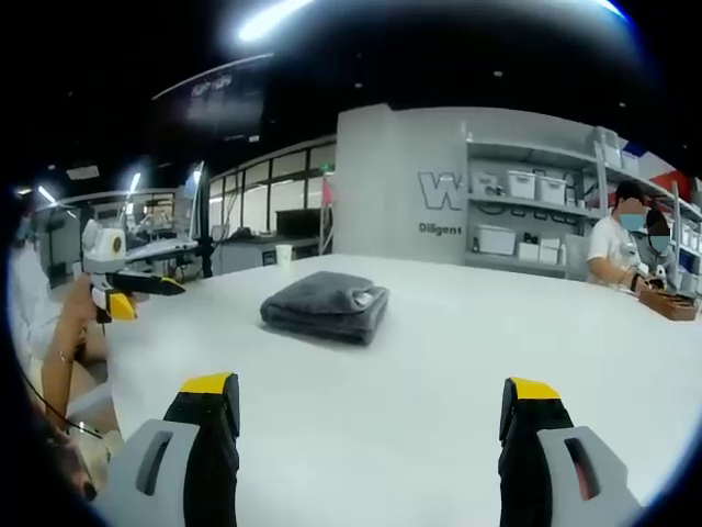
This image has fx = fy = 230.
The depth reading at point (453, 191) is 8.1 feet.
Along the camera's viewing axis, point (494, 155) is 6.6 feet out.
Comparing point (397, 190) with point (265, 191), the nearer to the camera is point (397, 190).
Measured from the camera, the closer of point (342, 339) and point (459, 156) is point (342, 339).
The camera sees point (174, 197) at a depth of 15.3 feet.
